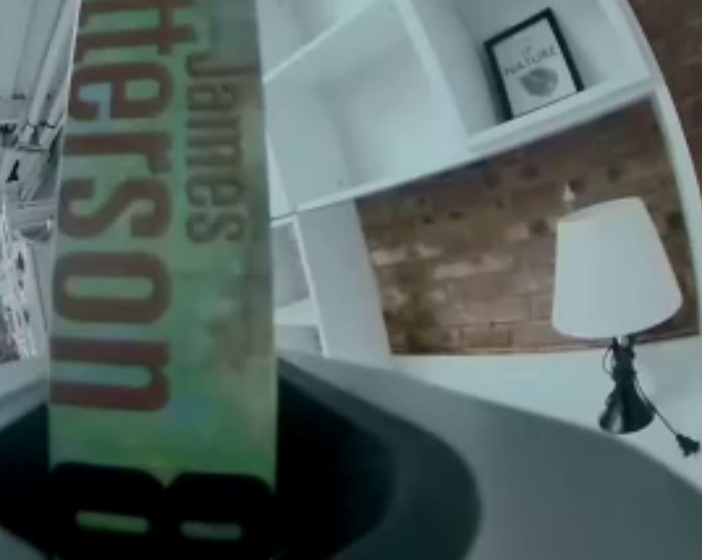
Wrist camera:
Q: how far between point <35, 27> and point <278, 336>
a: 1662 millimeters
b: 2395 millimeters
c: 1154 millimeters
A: b
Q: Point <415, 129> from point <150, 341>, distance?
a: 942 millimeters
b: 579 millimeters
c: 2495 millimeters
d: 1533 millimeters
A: a
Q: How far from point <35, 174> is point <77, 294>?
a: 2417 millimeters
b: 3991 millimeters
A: b
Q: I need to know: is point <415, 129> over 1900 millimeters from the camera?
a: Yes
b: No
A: b
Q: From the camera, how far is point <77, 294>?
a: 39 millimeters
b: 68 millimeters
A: b
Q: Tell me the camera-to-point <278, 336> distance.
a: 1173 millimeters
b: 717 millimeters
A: a
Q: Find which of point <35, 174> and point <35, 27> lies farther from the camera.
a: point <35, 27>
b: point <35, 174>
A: b
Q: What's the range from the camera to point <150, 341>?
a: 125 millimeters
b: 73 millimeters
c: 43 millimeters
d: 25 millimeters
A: b
